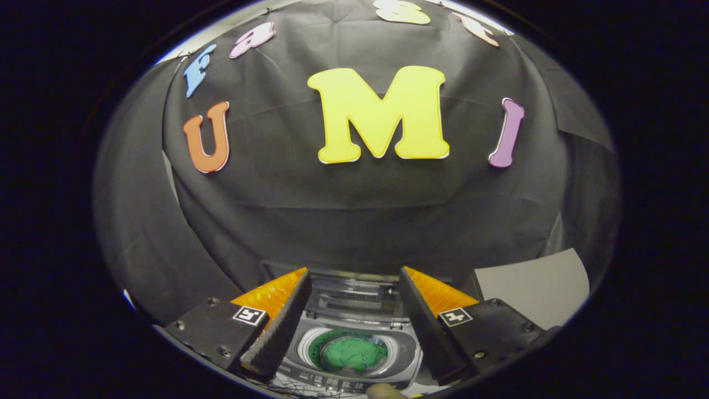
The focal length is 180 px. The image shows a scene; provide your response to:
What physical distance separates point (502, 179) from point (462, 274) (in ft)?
1.792

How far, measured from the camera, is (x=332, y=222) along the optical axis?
22.24 inches

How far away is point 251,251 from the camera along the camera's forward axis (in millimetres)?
697

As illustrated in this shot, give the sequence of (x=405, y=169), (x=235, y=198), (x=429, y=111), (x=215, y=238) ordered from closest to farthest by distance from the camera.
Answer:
(x=429, y=111) < (x=405, y=169) < (x=235, y=198) < (x=215, y=238)

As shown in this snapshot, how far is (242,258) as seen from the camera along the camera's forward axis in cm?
73.6

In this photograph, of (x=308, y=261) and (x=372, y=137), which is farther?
(x=308, y=261)

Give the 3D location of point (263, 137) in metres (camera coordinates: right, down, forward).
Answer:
(-0.273, -0.207, 0.426)

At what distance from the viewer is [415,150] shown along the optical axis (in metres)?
0.425

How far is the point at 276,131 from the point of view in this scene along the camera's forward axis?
416mm

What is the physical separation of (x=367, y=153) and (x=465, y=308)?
43.0 cm

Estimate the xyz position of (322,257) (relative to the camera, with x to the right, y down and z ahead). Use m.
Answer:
(-0.147, 0.260, 0.667)

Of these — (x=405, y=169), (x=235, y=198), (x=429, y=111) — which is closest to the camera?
(x=429, y=111)

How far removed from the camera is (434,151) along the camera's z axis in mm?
423

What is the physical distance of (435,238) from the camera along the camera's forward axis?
1.923 ft

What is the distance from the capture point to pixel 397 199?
1.676ft

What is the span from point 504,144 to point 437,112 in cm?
26.5

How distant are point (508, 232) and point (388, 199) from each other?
0.591 meters

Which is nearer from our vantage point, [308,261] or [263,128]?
[263,128]

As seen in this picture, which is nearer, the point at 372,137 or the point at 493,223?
the point at 372,137

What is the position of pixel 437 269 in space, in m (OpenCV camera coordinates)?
(0.341, 0.343, 0.677)

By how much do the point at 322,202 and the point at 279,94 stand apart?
15.25 inches

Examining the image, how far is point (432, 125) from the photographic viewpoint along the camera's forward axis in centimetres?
38.5

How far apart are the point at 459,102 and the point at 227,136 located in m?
0.698
